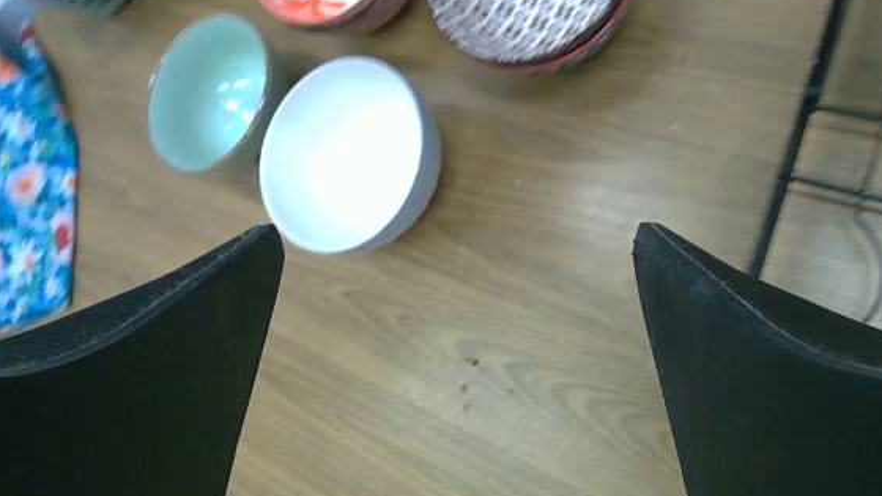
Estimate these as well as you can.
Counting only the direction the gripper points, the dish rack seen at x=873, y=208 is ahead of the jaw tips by 92mm.
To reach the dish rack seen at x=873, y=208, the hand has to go right.
